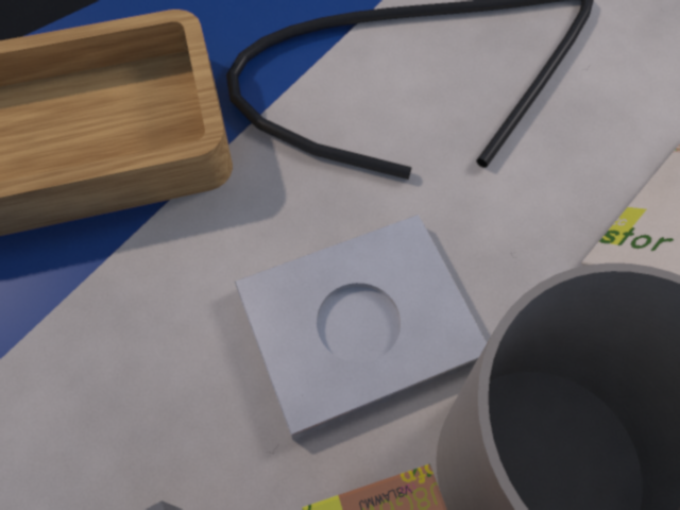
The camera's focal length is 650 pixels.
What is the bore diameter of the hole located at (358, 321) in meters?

around 0.034 m

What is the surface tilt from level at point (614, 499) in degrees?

around 0 degrees

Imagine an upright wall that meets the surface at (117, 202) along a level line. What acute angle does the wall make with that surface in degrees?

around 0 degrees

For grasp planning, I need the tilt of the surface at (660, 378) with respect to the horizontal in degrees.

around 89 degrees

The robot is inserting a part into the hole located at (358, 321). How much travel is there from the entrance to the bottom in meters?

around 0.004 m

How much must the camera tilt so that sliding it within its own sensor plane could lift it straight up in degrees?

around 64 degrees

